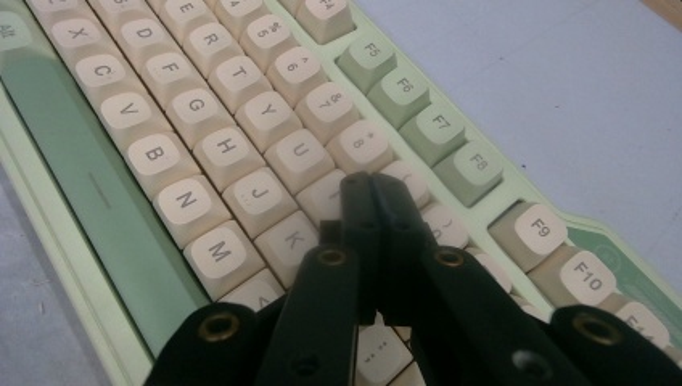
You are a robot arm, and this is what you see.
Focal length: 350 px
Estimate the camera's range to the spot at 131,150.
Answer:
~0.106 m
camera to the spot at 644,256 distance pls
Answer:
~0.161 m
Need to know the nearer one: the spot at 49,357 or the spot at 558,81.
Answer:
the spot at 49,357
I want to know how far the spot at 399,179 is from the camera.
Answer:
~0.113 m
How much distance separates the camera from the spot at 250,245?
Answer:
~0.103 m
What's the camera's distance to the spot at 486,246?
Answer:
~0.112 m
